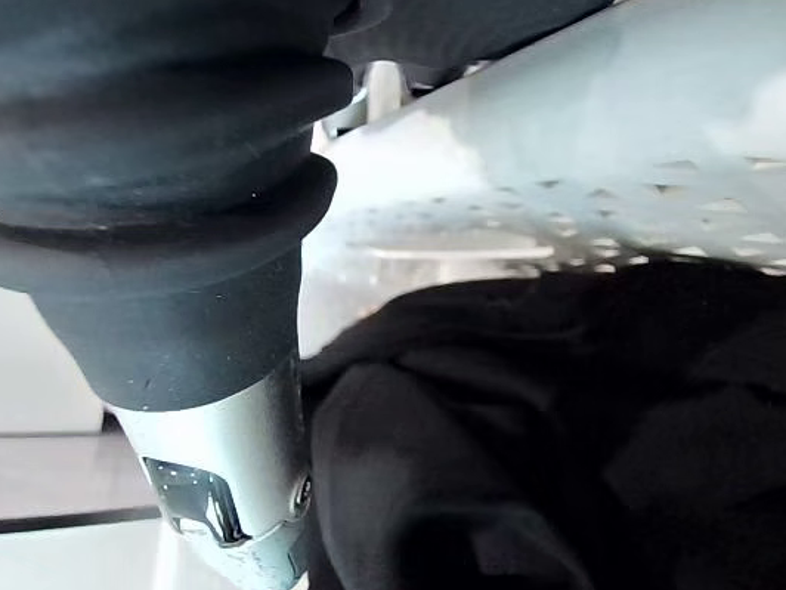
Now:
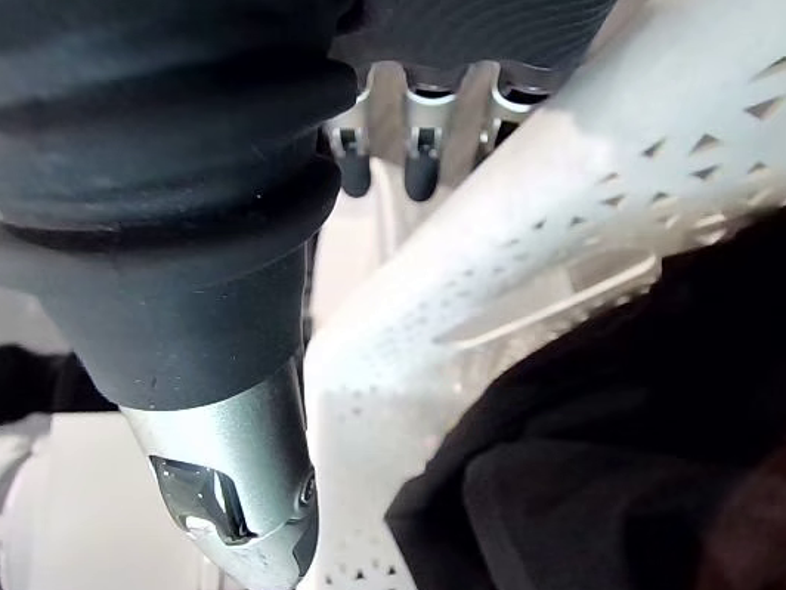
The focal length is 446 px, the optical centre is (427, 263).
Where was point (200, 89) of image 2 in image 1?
on the gripper
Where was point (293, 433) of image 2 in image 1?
on the gripper
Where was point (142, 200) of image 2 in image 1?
on the gripper
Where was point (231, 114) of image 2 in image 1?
on the gripper
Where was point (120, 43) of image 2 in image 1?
on the gripper
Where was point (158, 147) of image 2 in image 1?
on the gripper
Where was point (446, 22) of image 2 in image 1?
on the gripper
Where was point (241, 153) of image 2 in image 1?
on the gripper
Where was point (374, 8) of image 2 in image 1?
on the gripper
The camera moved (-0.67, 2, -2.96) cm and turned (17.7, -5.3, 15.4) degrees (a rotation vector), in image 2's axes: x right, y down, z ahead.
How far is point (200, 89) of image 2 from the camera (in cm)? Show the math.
Match in image 1: it moves with the camera, so can't triangulate
Depth ≈ 4.3 cm
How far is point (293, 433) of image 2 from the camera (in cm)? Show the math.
Match in image 1: it moves with the camera, so can't triangulate
Depth ≈ 7.4 cm
